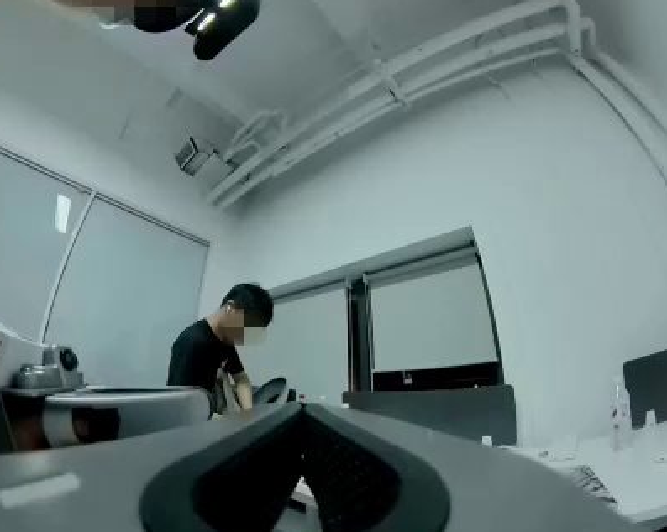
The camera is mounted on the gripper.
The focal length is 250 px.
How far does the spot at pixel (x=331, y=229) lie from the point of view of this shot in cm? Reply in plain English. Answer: I'd estimate 173cm.
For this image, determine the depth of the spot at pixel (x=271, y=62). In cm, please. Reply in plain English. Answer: Around 181cm.
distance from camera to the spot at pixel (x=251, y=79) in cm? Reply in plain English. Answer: That's 192cm.
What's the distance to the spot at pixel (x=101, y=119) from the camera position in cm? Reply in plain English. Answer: About 152cm.
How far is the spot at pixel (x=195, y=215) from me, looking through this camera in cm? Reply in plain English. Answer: It's about 218cm away.
